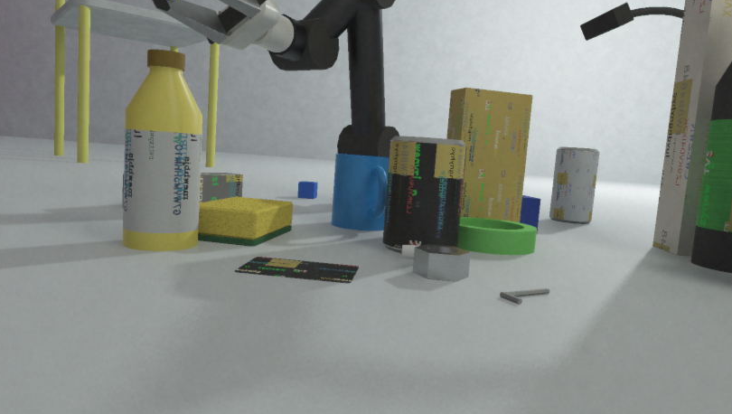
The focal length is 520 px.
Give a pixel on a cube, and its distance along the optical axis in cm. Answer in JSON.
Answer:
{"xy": [307, 190], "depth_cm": 92.8}

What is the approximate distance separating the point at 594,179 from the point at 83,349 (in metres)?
0.79

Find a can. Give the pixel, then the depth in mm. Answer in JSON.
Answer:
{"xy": [424, 192], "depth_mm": 475}

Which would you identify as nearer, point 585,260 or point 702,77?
point 585,260

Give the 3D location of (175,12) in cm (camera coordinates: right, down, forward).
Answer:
(-20.2, -20.7, 54.8)

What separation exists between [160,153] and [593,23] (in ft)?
2.02

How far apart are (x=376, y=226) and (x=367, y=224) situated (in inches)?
0.46

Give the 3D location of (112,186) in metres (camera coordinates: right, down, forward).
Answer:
(-0.440, -0.035, 0.897)

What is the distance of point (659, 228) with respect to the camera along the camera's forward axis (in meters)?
0.64

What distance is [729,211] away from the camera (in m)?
0.51

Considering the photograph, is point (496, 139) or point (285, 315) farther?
point (496, 139)

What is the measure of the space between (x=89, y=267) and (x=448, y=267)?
258mm

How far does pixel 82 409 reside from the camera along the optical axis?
17.8 cm

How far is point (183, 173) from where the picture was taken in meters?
0.43

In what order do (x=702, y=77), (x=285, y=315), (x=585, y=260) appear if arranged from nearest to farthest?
(x=285, y=315), (x=585, y=260), (x=702, y=77)

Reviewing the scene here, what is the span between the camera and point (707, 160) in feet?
1.77

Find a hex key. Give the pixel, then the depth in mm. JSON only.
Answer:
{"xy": [516, 295], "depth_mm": 363}

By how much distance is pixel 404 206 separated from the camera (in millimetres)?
482

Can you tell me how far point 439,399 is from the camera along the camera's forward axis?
0.670 ft

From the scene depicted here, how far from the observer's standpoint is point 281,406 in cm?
19.0
